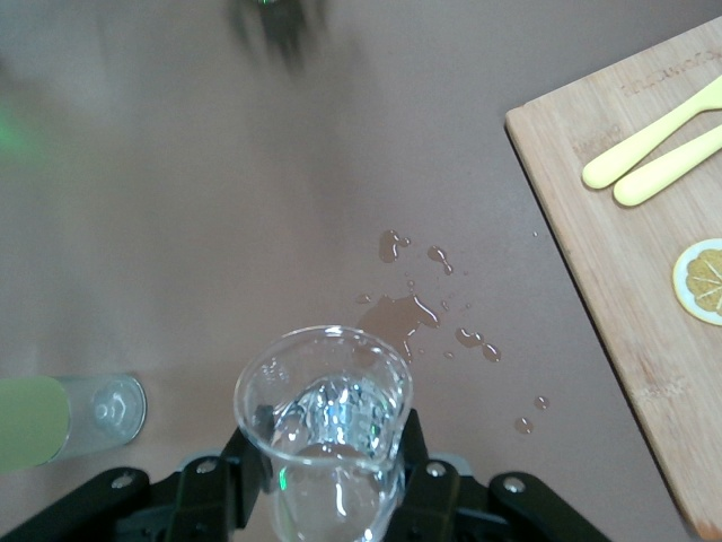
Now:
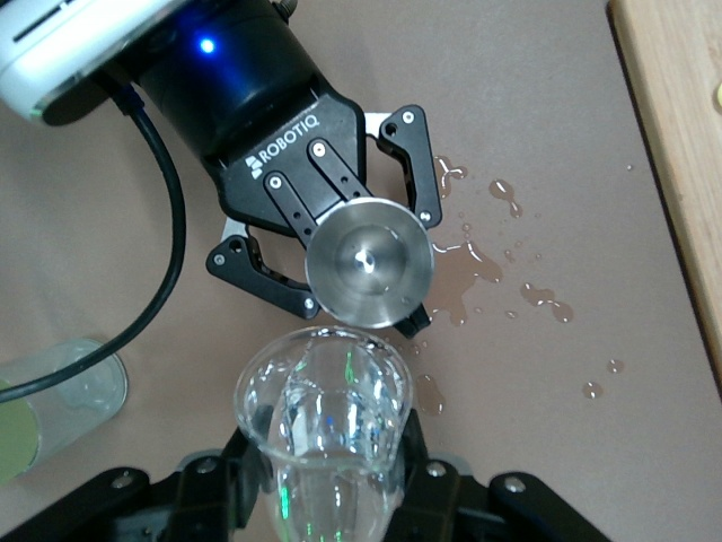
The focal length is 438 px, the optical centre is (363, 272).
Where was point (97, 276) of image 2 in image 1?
[140, 324]
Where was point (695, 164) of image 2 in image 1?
[576, 227]
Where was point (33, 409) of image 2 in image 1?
[71, 407]
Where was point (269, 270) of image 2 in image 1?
moved
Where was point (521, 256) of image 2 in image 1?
[455, 306]
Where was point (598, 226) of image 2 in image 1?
[514, 280]
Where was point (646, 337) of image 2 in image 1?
[566, 374]
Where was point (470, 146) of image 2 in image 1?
[413, 222]
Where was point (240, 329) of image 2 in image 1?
[237, 367]
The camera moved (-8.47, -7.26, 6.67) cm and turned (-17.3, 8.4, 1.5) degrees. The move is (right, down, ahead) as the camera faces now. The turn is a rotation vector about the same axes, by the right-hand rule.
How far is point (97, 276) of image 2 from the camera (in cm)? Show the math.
In image 1: (140, 324)
Lens distortion: small
Corrected for the turn = (140, 324) rotated by (17.3, -8.4, -1.5) degrees = (49, 196)
Disparity in y = 196 - 276 = -80 px
Pixels from centre = 196 - 272 = -76 px
Depth = (focal length * move down - pixels from centre * move ahead) / disparity = (438 * (-7.26) - (-76) * 6.67) / (-80) = (-3179.88 - (-506.92)) / (-80) = -2672.96 / (-80) = 33.4 cm
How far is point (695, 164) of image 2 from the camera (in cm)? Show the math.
In image 1: (576, 227)
Lens distortion: small
Corrected for the turn = (576, 227) rotated by (17.3, -8.4, -1.5) degrees = (511, 87)
Disparity in x = 511 - 695 = -184 px
Pixels from centre = 511 - 363 = 148 px
Depth = (focal length * move right - pixels from centre * move ahead) / disparity = (438 * (-8.47) - 148 * 6.67) / (-184) = (-3709.86 - 987.16) / (-184) = -4697.02 / (-184) = 25.5 cm
